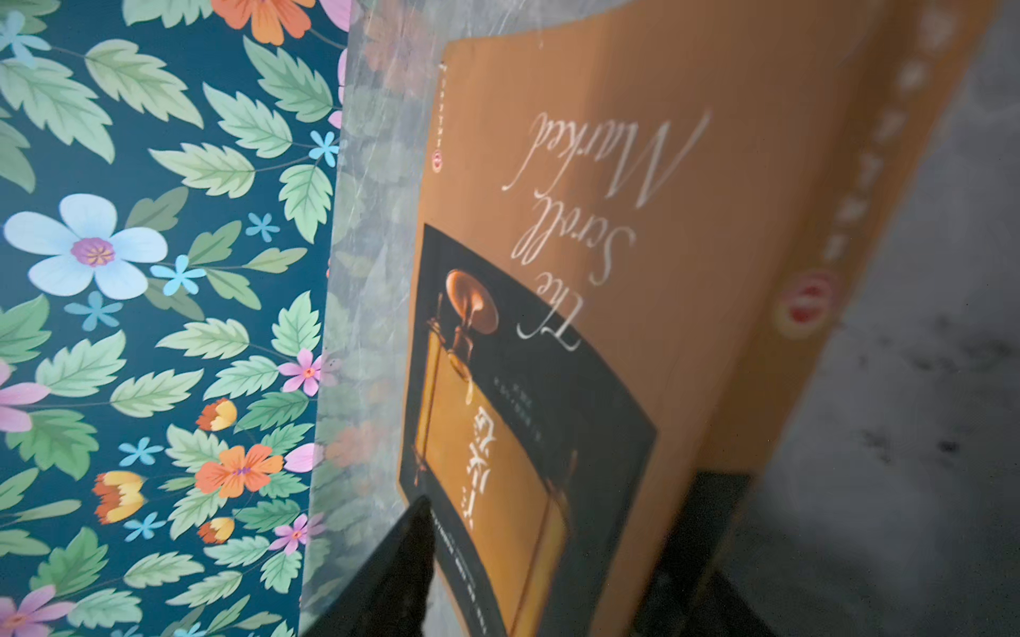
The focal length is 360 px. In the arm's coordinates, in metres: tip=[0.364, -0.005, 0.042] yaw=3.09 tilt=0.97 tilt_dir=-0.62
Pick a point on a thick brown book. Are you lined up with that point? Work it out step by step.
Thick brown book: pixel (671, 162)
Spot straight below the gripper: (612, 477)
Gap right in the image ≈ 0.033 m
Gap up in the image ≈ 0.081 m
Image right, in the arm's axes = (cos(yaw), sin(yaw)) = (cos(3.09), sin(3.09)) = (-0.999, 0.052)
Image up, in the arm's axes = (-sin(yaw), cos(yaw)) = (-0.052, -0.999)
Move = gap right × image right + gap up × image up = 0.033 × (-0.999, 0.052) + 0.081 × (-0.052, -0.999) = (-0.037, -0.079) m
New position = tip + move = (0.364, -0.005) + (-0.037, -0.079) = (0.327, -0.084) m
Length of the move = √((-0.037)² + (-0.079)²) = 0.087 m
Lined up (within 0.02 m)? 0.087 ≥ 0.02, so no
